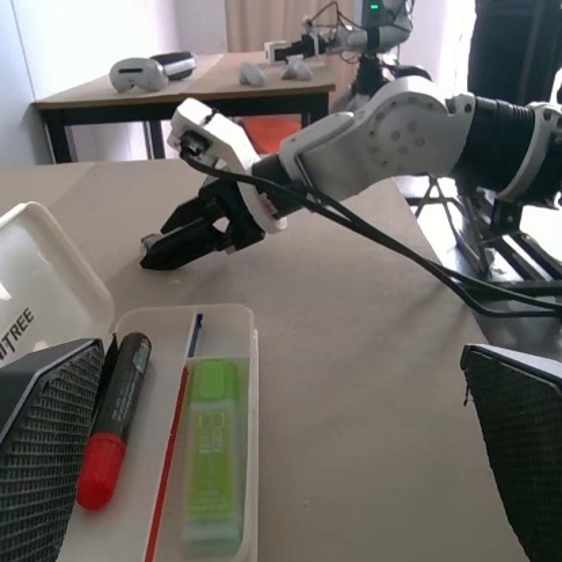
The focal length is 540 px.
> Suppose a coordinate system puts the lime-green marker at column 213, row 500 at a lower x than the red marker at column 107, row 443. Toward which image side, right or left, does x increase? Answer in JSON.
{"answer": "left"}
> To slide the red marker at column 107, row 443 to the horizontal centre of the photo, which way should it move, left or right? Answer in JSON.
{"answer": "right"}
